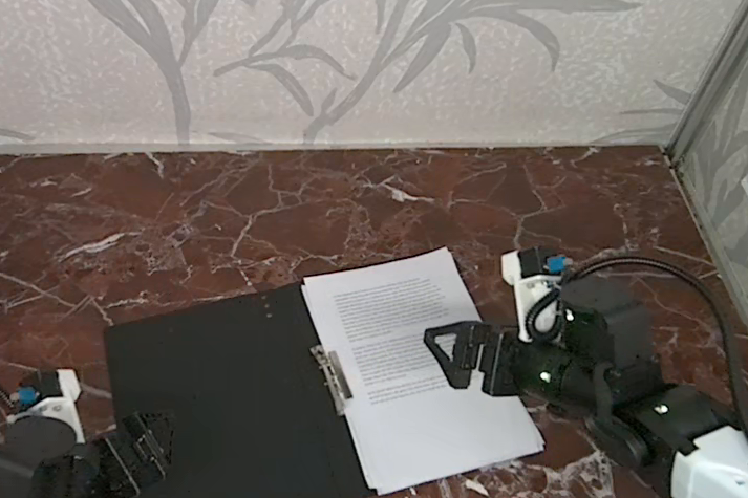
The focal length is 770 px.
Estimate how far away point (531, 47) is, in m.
1.142
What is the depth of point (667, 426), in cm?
58.6
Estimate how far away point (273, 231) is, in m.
1.140
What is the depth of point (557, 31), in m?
1.121
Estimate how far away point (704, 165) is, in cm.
123.1
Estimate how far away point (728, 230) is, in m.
1.177
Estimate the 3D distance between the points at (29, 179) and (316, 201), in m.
0.446
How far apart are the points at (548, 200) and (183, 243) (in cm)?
55.5
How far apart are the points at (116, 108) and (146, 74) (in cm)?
8.7
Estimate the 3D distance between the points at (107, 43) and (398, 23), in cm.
42.3
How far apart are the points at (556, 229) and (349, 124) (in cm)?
35.6
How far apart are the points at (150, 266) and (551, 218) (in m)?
0.600
